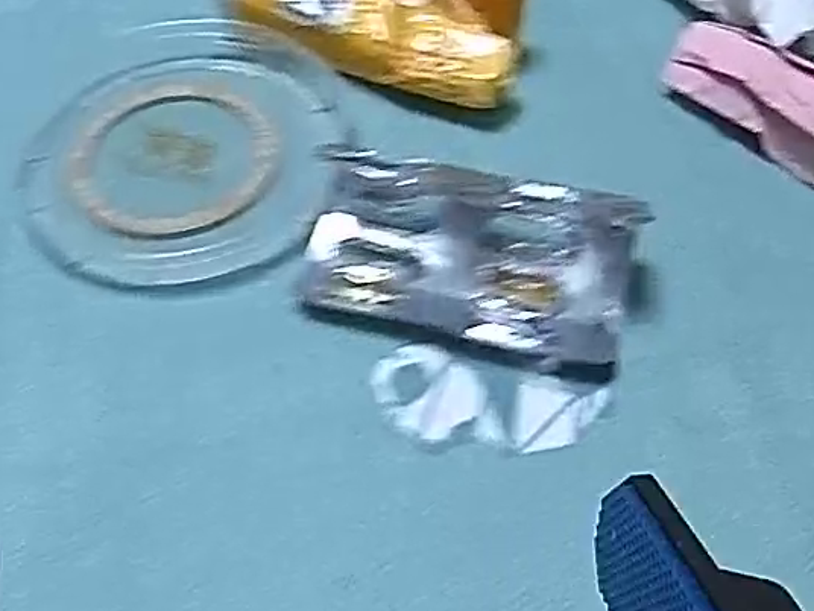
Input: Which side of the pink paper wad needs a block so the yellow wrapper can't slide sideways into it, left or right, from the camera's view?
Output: Left
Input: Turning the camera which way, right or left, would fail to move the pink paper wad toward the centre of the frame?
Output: Left
